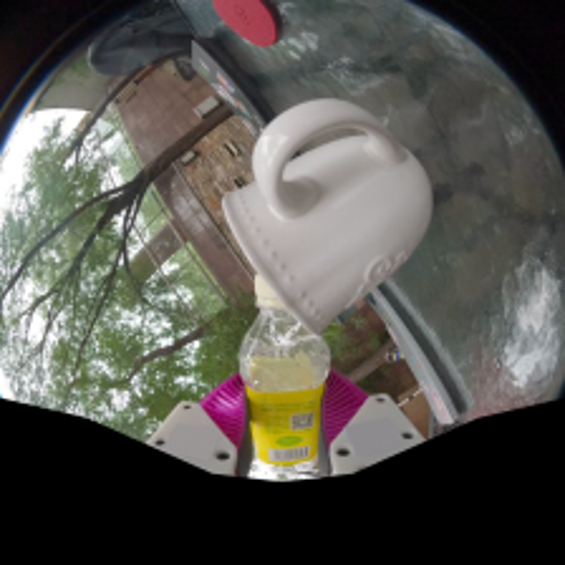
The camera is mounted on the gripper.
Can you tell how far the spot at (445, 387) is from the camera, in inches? 8.7 inches
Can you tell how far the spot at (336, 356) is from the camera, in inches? 126.9 inches
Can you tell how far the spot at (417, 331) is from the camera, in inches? 11.7 inches
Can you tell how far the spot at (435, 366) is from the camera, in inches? 9.9 inches
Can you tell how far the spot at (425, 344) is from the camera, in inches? 11.0 inches
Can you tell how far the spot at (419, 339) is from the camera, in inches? 11.3 inches
